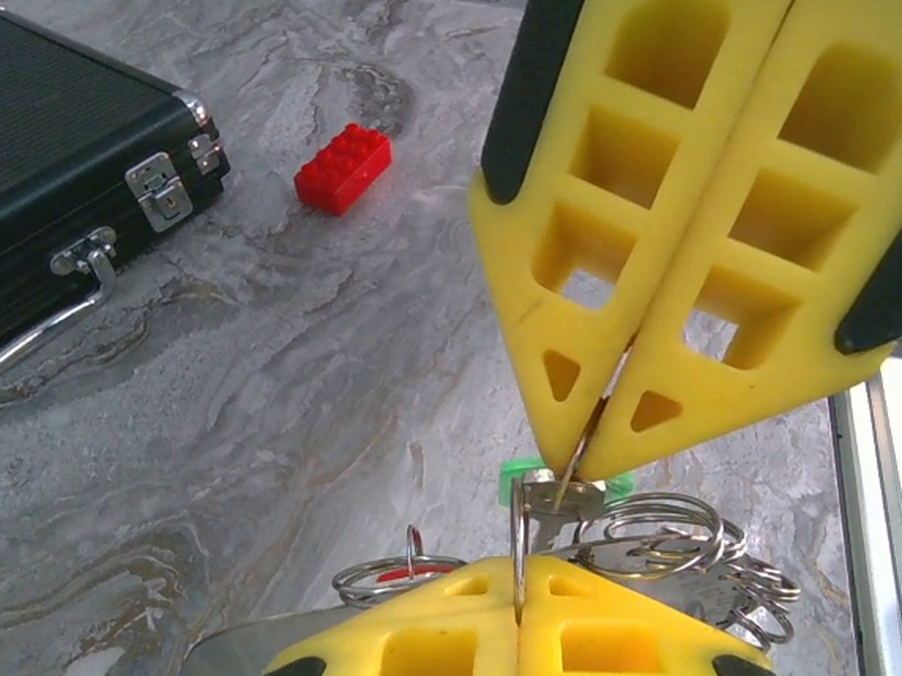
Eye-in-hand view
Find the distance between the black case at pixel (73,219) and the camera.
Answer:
approximately 309mm
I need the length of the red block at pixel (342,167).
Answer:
approximately 68mm
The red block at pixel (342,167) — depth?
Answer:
approximately 385mm
